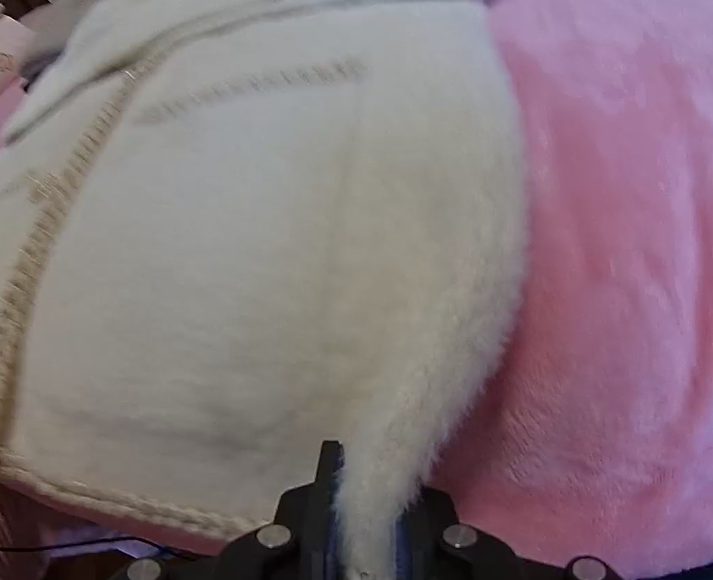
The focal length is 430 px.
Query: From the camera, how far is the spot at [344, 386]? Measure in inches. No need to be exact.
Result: 4 inches
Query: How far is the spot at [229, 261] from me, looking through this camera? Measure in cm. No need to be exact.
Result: 15 centimetres
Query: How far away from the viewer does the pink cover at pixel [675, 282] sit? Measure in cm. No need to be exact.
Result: 11 centimetres
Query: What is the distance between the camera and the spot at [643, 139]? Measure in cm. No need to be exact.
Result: 14 centimetres
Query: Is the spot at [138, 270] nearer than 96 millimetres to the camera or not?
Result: no
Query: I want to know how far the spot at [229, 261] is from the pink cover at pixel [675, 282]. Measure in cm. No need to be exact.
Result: 15 centimetres
